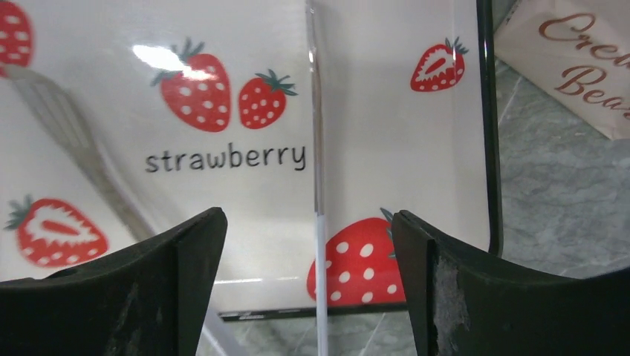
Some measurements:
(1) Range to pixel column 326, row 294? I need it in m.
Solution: 0.215m.
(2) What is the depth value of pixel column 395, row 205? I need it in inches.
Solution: 8.7in.
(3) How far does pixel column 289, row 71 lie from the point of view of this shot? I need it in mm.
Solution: 219mm.
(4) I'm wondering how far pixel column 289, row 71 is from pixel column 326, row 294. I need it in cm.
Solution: 15.2cm.
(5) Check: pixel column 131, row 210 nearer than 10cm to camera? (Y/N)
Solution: N.
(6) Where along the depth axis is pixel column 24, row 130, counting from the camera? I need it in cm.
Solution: 21.5cm.
